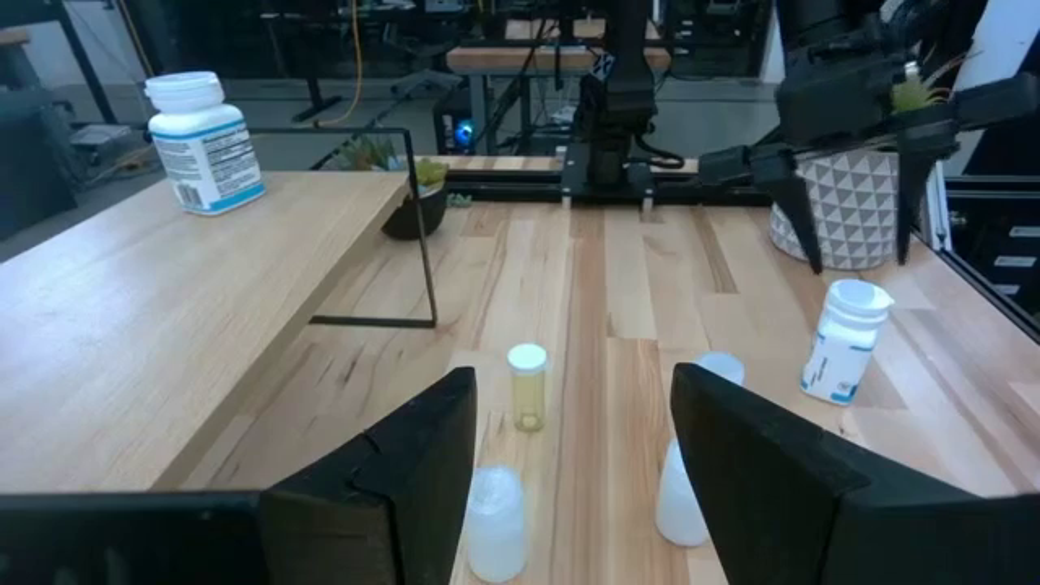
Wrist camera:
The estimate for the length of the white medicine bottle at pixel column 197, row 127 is 87 mm.
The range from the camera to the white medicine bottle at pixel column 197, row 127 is 323 mm.
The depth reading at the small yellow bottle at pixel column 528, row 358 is 351 mm.
